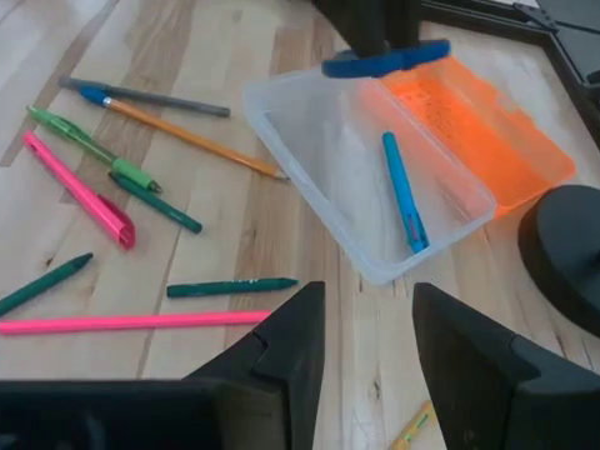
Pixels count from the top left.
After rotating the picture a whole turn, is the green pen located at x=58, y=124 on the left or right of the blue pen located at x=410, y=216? left
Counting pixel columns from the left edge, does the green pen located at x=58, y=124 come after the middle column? no
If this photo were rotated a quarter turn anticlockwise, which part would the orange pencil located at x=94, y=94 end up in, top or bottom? bottom
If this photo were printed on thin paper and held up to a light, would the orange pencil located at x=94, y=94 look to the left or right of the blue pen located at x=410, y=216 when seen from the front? left
